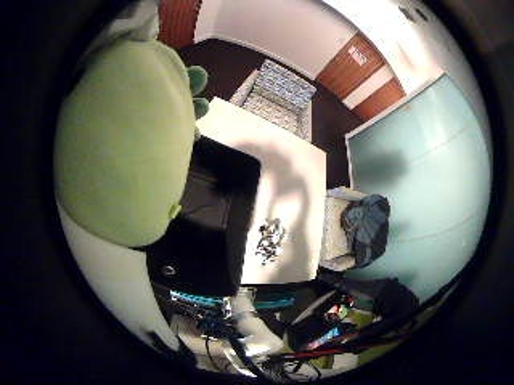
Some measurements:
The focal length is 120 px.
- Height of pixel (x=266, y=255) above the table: 8 centimeters
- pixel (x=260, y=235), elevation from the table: 0 centimeters
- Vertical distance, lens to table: 51 centimeters
